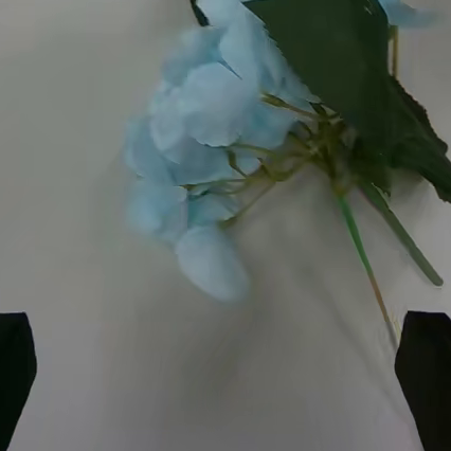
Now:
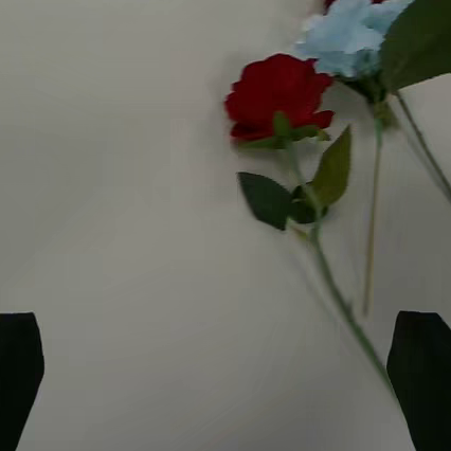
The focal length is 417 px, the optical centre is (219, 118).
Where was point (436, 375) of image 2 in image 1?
on the gripper
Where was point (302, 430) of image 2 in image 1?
[306, 292]
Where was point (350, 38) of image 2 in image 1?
out of view
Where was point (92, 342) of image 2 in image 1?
[16, 241]
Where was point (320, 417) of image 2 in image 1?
[328, 276]
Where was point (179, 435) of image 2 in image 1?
[149, 322]
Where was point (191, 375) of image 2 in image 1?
[156, 257]
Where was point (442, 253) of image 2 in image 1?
out of view
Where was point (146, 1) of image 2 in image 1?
out of view
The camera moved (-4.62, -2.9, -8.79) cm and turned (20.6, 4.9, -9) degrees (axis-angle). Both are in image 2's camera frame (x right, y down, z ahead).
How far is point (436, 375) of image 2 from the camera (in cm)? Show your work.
Match in image 1: it moves with the camera, so can't triangulate
Depth ≈ 8.3 cm
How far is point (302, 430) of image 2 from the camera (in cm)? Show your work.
Match in image 1: (306, 292)
Lens distortion: too large to triangulate
Depth ≈ 27.2 cm
